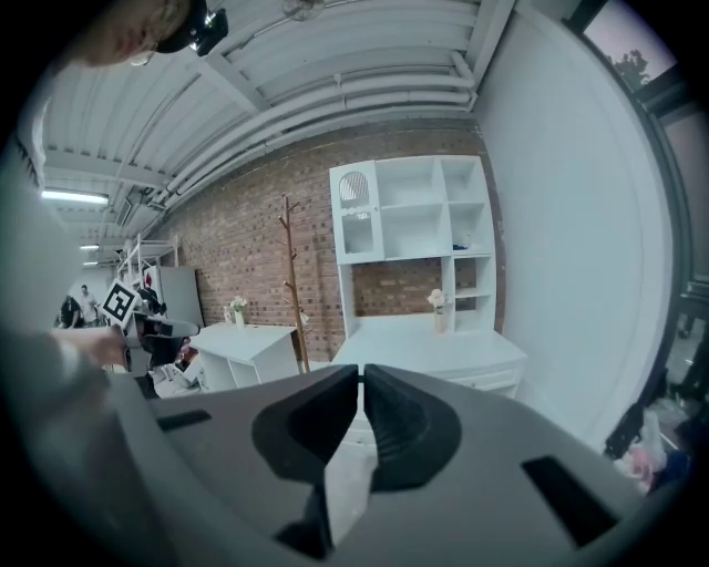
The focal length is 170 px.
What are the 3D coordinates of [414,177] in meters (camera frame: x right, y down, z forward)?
(0.397, -0.798, 1.102)

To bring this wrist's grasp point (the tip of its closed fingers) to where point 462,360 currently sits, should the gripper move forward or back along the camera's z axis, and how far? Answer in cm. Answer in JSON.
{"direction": "forward", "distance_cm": 59.9}

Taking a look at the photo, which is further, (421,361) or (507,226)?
(507,226)

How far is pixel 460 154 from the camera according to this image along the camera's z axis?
108.2 cm

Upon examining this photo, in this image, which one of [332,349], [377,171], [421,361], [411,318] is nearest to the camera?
[421,361]

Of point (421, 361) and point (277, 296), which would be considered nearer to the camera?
point (421, 361)

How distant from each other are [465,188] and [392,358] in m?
1.28

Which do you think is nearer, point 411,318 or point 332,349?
point 411,318

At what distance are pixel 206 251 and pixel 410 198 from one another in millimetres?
2354

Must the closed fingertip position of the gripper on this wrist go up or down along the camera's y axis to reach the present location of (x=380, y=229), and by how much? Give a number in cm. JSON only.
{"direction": "up", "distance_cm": 37.7}

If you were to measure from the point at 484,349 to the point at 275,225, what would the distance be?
6.072ft

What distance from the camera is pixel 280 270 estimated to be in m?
1.47

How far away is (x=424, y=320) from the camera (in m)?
1.22

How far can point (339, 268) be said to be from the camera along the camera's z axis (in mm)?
1054

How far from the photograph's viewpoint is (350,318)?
1.19 meters

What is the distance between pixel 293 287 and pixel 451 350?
1.00 m

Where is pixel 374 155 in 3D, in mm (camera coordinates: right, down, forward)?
(111, -1081, 1204)

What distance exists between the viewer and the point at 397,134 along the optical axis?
1.15 metres

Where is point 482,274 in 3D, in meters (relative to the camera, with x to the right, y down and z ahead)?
(0.832, -0.071, 1.013)

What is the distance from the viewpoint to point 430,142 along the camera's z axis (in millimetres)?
1111

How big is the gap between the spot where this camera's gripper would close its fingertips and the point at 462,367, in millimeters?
794

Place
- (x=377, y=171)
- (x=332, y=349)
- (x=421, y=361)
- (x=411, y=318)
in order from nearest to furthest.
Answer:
(x=421, y=361), (x=377, y=171), (x=411, y=318), (x=332, y=349)

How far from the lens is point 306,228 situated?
137.7 centimetres

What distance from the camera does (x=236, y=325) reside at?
1.57 m

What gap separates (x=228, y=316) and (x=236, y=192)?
1.36 metres

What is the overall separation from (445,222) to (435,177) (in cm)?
33.0

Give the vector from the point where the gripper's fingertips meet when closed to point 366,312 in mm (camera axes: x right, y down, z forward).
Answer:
(44, 184, 1270)
